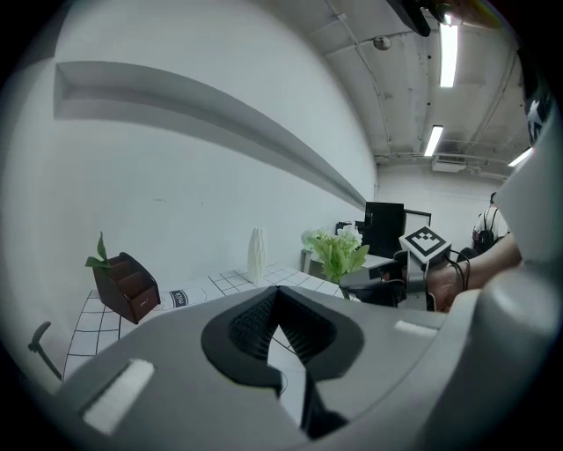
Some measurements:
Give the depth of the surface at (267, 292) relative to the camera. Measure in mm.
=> Around 98 mm.
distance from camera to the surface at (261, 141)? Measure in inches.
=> Depth: 27.5 in.
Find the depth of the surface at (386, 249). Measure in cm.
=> Around 96.4 cm.
